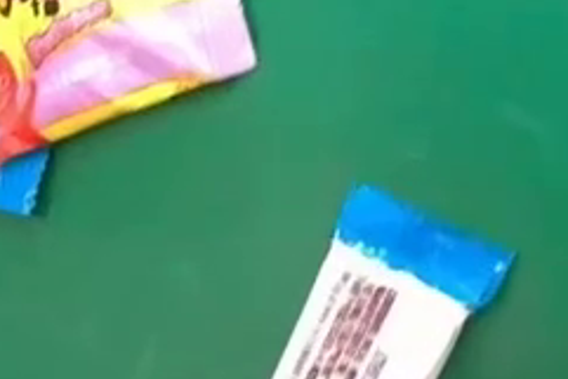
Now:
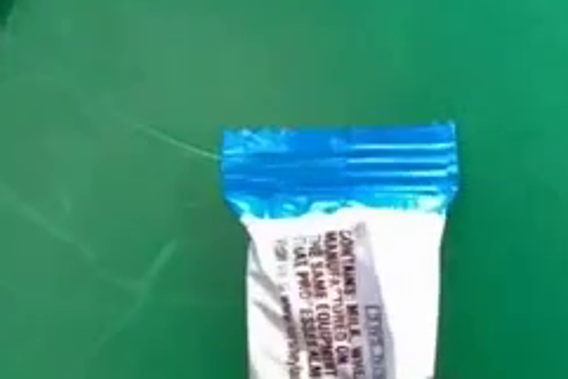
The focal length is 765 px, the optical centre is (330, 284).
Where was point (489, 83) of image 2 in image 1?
[345, 188]
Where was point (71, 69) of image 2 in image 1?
[85, 237]
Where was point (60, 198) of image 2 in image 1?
[84, 325]
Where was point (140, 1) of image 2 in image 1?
[121, 185]
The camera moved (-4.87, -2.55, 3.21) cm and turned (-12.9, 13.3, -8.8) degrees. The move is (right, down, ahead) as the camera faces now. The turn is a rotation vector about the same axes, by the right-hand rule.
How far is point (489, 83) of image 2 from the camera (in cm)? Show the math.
Same point in image 1: (345, 188)
Lens distortion: small
Corrected for the turn = (345, 188) rotated by (12.9, -13.3, 8.8) degrees = (191, -10)
Disparity in x = 191 − 489 = -298 px
Pixels from centre = 191 − 330 = -139 px
Depth = (focal length × move right − pixels from centre × move ahead) / disparity = (765 × (-4.87) − (-139) × 3.21) / (-298) = (-3725.55 − (-446.19)) / (-298) = -3279.36 / (-298) = 11.0 cm
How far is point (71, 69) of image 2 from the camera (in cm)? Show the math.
Same point in image 1: (85, 237)
Lens distortion: small
Corrected for the turn = (85, 237) rotated by (12.9, -13.3, 8.8) degrees = (-123, -17)
Disparity in x = -123 − 71 = -194 px
Pixels from centre = -123 − 330 = -453 px
Depth = (focal length × move right − pixels from centre × move ahead) / disparity = (765 × (-4.87) − (-453) × 3.21) / (-194) = (-3725.55 − (-1454.13)) / (-194) = -2271.42 / (-194) = 11.7 cm
